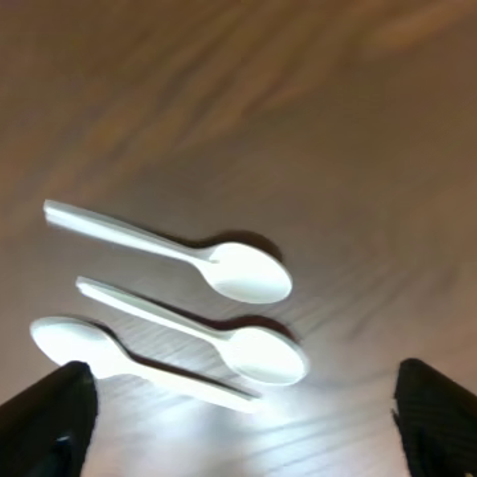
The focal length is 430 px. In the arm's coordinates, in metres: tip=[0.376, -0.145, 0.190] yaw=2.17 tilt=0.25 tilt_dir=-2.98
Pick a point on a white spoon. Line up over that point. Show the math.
White spoon: at (72, 339)
Going straight down, the gripper lands at: (206, 230)
Gap right in the picture: about -0.095 m
Gap up in the picture: about -0.077 m
Picture right, in the arm's axes = (cos(yaw), sin(yaw)) = (cos(2.17), sin(2.17)) = (-0.564, 0.826)
Picture up, in the arm's axes = (-sin(yaw), cos(yaw)) = (-0.826, -0.564)
Move = gap right * picture right + gap up * picture up = -0.095 * (-0.564, 0.826) + (-0.077) * (-0.826, -0.564) = (0.117, -0.035) m
Target = tip + move = (0.376, -0.145) + (0.117, -0.035) = (0.493, -0.180) m
Length of the move = sqrt(0.117^2 + (-0.035)^2) = 0.122 m
Lined up to begin with (within 0.02 m)? 0.122 >= 0.02, so no
